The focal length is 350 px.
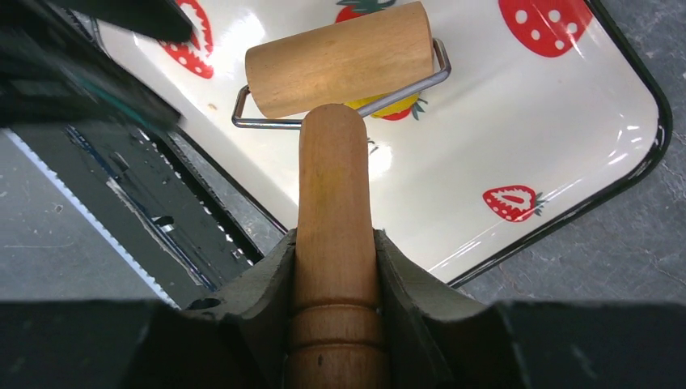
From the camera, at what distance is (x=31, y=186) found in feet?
1.151

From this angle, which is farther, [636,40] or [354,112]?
[636,40]

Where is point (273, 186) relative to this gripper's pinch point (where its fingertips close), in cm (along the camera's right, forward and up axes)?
(-5.8, 15.2, 2.5)

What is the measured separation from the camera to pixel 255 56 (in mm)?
178

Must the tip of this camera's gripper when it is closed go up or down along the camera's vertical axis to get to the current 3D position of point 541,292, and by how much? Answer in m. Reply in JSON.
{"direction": "down", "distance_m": 0.065}

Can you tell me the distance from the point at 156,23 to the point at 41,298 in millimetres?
436

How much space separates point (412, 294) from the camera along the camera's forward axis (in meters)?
0.080

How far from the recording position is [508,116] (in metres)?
0.246

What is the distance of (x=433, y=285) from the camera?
0.086m

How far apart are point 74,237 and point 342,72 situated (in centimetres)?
36.1

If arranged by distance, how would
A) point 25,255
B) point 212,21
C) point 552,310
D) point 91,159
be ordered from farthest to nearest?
point 25,255, point 91,159, point 212,21, point 552,310

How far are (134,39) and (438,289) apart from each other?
0.302 m

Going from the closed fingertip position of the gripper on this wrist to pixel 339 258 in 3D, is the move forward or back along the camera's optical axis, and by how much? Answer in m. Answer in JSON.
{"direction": "back", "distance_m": 0.046}

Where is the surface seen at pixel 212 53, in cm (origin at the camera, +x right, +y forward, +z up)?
(-9.8, 26.5, 10.9)

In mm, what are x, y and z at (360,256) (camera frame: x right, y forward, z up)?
(6, 106, -18)

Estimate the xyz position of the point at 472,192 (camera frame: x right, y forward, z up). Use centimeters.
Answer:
(10.3, 27.3, 0.3)

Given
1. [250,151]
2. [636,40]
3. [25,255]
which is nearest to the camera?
[636,40]

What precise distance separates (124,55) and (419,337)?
1.049 feet

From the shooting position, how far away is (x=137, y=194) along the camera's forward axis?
33.3cm

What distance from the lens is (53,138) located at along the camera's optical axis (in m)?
0.322

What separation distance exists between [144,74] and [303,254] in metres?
0.257

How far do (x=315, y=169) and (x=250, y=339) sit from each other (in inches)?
2.83

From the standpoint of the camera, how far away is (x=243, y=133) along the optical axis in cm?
28.7

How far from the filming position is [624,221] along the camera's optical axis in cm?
26.2

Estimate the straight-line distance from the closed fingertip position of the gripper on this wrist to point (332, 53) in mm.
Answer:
88

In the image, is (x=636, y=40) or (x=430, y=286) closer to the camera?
(x=430, y=286)

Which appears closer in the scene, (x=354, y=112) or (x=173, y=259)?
(x=354, y=112)
